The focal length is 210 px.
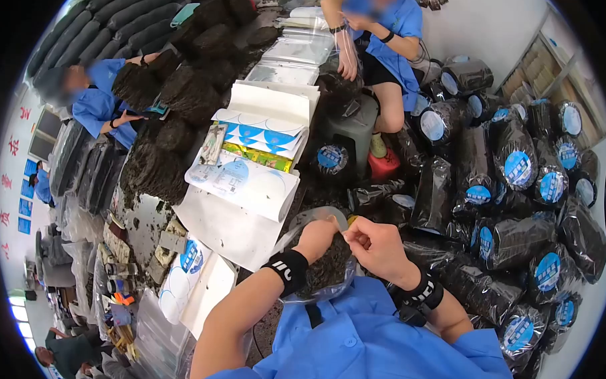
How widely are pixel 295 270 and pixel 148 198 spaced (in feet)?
3.19

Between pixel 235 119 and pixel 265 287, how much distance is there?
67.3 cm

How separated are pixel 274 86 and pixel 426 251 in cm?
107.7

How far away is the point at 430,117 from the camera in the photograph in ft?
2.77

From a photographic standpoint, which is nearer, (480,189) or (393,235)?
(393,235)

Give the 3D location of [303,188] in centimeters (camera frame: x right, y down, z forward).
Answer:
(0.1, -0.8, 144.9)

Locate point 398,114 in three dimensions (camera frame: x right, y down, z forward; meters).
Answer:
(0.428, -0.344, 0.814)

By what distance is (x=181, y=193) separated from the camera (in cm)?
80.4

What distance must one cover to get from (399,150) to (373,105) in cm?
31.1

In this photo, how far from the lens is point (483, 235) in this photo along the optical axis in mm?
573

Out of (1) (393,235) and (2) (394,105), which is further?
(2) (394,105)

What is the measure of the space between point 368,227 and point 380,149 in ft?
3.48

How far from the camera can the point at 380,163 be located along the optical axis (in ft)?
4.12

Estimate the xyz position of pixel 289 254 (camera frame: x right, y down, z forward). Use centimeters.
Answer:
(-2.6, 12.1, 37.2)

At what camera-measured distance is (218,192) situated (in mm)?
720

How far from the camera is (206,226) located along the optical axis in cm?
76.0

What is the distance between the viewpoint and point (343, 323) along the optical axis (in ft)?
0.98

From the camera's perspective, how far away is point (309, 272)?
510 mm

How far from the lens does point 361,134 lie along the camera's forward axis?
3.425 ft

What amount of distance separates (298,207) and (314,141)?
18.33 inches
